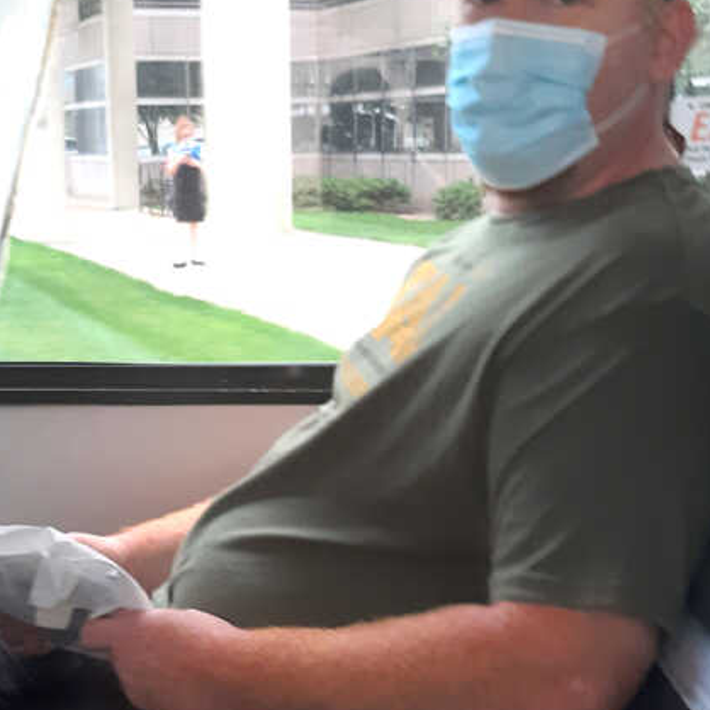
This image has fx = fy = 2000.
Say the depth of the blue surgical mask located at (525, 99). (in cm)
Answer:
166.4
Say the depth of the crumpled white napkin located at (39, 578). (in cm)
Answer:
158.0
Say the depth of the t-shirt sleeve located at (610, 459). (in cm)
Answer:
144.5
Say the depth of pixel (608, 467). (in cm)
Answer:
144.3
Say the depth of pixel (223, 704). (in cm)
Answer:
156.8
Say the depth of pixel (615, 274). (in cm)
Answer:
152.0
